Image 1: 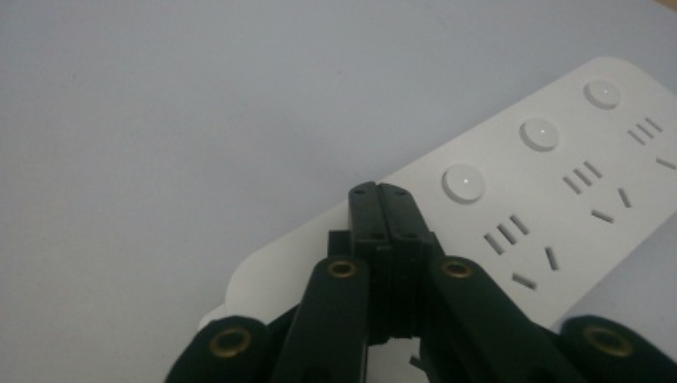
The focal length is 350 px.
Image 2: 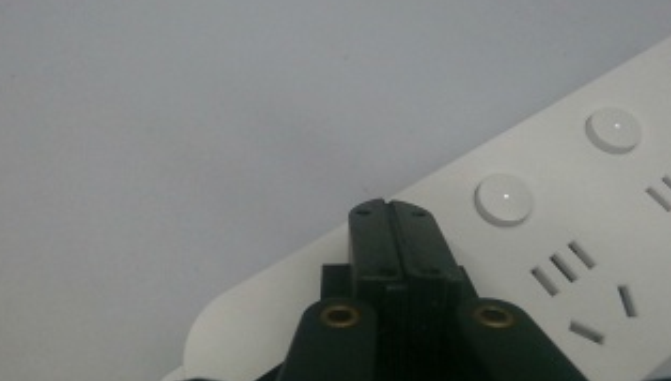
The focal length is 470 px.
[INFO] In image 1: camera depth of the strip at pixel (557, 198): 5 in
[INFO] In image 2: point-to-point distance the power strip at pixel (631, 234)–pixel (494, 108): 3 in
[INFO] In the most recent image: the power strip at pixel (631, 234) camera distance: 5 in
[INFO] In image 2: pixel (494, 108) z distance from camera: 7 in
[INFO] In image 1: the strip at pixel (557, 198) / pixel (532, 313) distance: 2 in
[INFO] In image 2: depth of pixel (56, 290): 5 in
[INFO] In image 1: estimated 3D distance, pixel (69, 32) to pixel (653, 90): 11 in
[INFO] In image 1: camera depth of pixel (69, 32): 7 in
